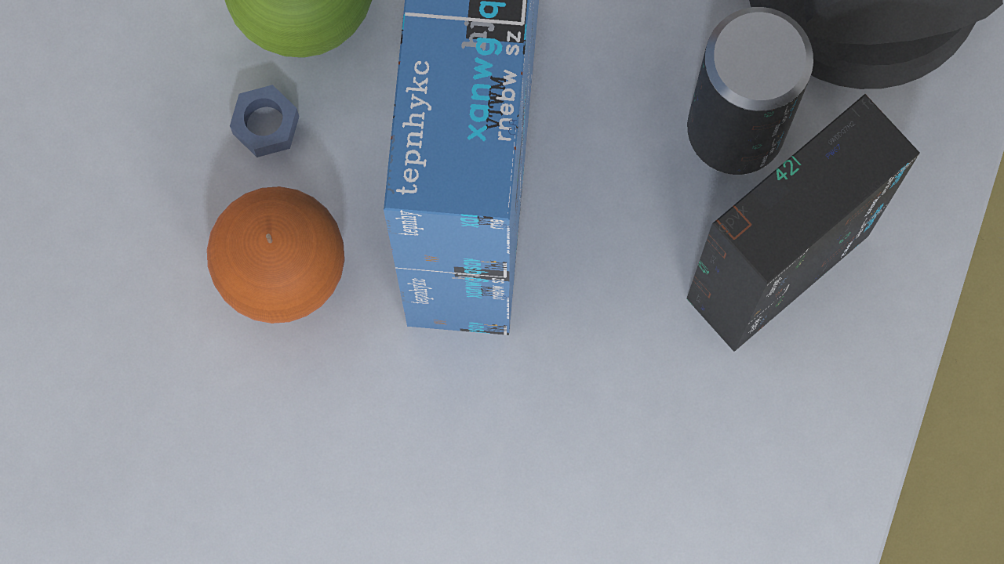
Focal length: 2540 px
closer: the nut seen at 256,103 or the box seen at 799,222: the box
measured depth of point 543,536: 1.32 meters
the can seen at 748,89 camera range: 1.23 meters
